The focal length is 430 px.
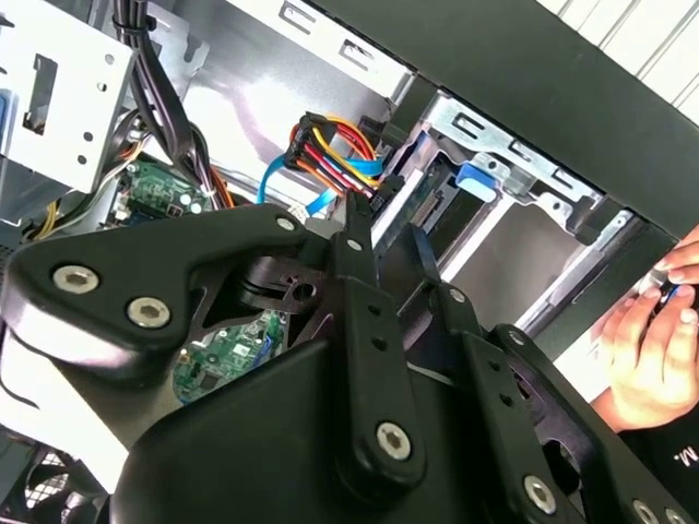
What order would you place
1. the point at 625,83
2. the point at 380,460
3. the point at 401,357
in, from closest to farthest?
the point at 380,460, the point at 401,357, the point at 625,83

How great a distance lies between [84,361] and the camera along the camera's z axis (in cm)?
6.4

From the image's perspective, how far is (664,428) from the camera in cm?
50.2

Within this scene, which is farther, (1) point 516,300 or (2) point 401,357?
(1) point 516,300

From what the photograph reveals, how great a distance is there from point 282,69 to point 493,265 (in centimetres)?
19.6

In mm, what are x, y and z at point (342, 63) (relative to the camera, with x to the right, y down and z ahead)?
(-2, -65, 144)

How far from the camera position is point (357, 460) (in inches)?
2.37

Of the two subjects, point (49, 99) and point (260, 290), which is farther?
point (49, 99)

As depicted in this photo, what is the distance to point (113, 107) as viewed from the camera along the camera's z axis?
0.505 feet

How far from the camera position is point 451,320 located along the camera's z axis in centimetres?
11.3

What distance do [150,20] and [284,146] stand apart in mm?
157

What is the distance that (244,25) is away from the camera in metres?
0.284

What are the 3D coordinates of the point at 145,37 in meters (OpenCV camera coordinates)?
(-0.082, -0.089, 0.172)

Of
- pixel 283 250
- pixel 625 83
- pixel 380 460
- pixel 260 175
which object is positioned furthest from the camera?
pixel 260 175

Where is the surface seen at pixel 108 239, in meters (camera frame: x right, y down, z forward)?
(-0.043, -0.004, 0.077)

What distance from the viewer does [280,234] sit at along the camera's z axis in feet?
0.345

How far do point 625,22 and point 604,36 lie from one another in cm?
1.5

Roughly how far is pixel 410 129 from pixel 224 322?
0.094 metres

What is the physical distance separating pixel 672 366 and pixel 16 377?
0.448 metres

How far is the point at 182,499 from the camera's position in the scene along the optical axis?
2.07 inches

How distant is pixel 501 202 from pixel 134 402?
16.3 centimetres

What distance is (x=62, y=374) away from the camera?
0.063 metres

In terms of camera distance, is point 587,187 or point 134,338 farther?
point 587,187
